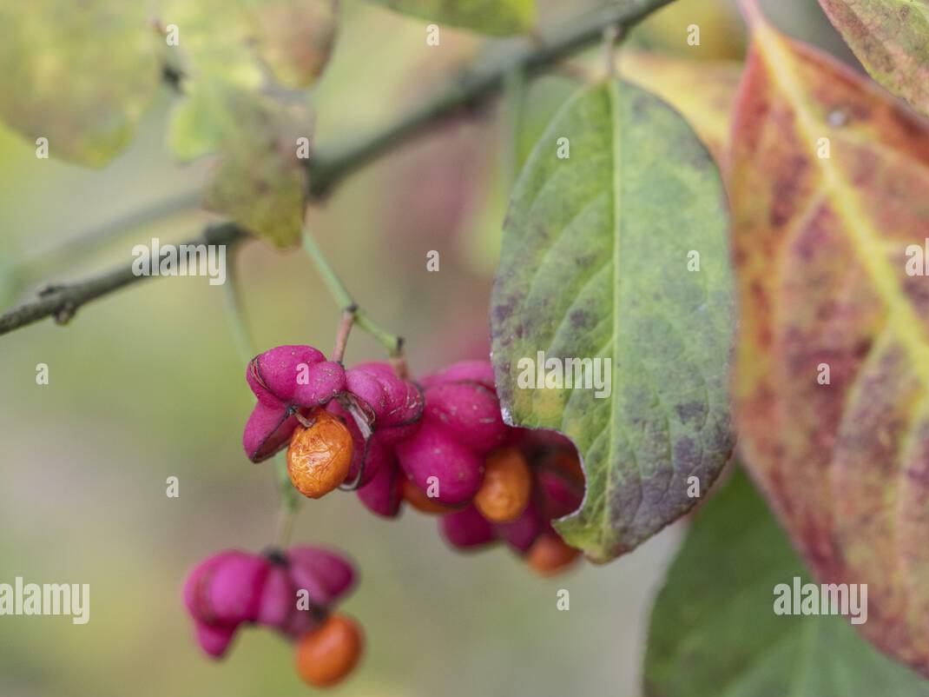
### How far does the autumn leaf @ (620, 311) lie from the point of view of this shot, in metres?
0.128

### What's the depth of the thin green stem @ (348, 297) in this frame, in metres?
0.128

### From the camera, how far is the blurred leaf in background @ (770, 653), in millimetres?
166

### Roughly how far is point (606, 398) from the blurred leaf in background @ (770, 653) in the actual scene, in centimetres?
5.1

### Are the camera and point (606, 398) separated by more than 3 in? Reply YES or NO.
YES

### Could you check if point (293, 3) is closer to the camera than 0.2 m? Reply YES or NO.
YES

